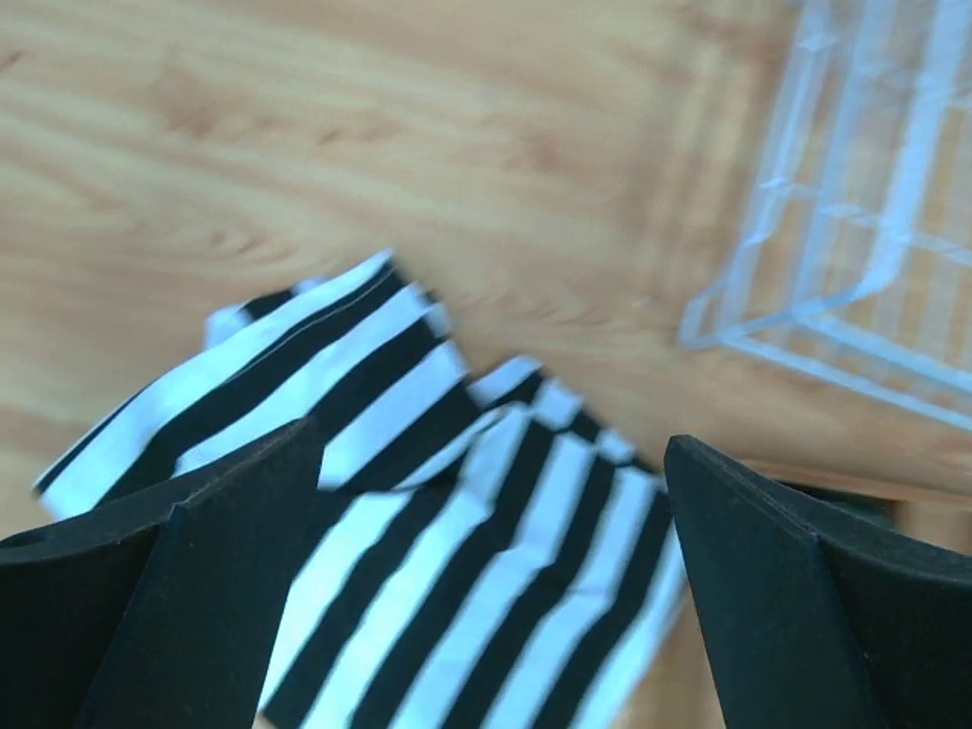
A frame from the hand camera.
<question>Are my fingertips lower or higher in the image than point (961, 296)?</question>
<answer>Lower</answer>
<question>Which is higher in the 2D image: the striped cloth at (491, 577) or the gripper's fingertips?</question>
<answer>The gripper's fingertips</answer>
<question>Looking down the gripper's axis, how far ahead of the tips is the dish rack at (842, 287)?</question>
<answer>18 centimeters</answer>
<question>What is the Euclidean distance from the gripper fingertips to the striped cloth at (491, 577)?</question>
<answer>16 centimeters</answer>
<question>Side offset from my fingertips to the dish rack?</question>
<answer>Right 20 centimeters</answer>
